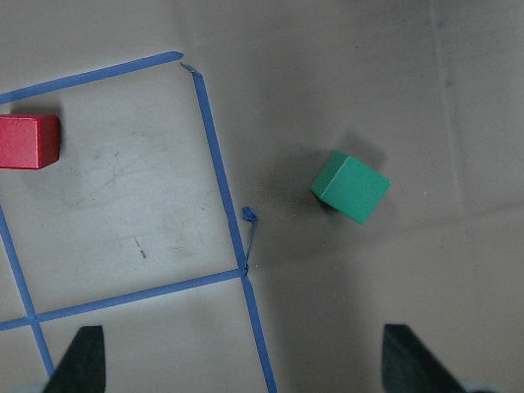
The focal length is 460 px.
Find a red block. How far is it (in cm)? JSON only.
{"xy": [24, 141], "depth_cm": 42.2}
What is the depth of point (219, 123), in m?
0.467
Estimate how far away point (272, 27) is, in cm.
45.0
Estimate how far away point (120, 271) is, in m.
0.494
